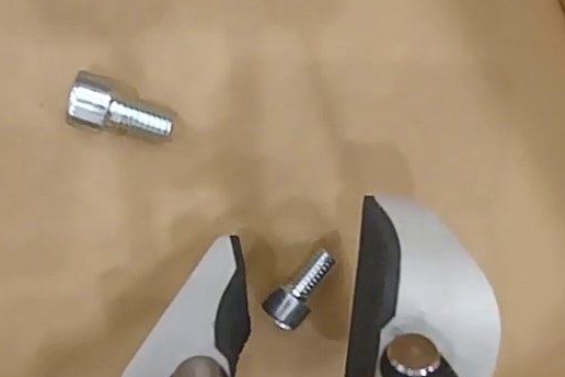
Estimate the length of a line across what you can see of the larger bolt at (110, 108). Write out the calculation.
Real size ≈ 2.4 cm
Opposite edges: (68, 95), (173, 128)
Apparent size = sqrt((173 - 68)^2 + (128 - 95)^2) = 110 px
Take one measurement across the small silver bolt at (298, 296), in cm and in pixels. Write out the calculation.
Real size ≈ 2.2 cm
Opposite edges: (272, 321), (334, 262)
Apparent size = sqrt((334 - 272)^2 + (321 - 262)^2) = 86 px
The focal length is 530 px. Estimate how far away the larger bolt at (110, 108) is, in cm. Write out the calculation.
Depth = focal length * real size / apparent size = 530 * 2.4 / 110 = 11.6 cm
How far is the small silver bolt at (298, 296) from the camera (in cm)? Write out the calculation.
Depth = focal length * real size / apparent size = 530 * 2.2 / 86 = 13.6 cm
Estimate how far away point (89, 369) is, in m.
0.145
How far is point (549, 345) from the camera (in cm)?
16.4
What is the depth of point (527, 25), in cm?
13.2
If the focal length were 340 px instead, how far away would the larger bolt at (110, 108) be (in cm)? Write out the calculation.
Depth = focal length * real size / apparent size = 340 * 2.4 / 110 = 7.4 cm
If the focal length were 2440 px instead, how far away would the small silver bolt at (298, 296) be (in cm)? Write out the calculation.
Depth = focal length * real size / apparent size = 2440 * 2.2 / 86 = 62.4 cm
